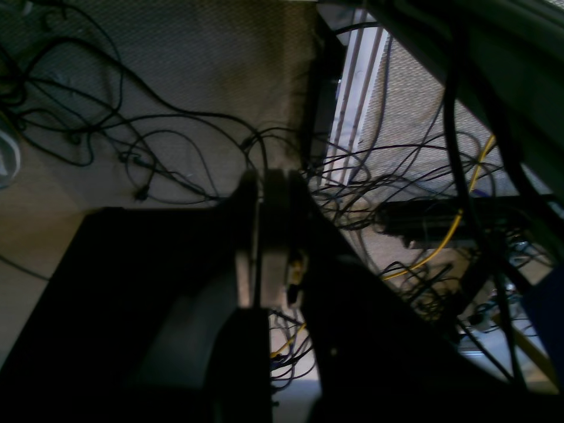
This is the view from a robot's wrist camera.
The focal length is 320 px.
closest to cam between pixel (339, 85) and pixel (56, 178)?
Answer:
pixel (339, 85)
closest to cam between pixel (368, 226) and pixel (141, 104)?
Answer:
pixel (141, 104)
closest to cam between pixel (4, 23) and pixel (496, 221)?
Answer:
pixel (4, 23)
How far is pixel (368, 226) located from pixel (339, 85)?
Answer:
0.421 m
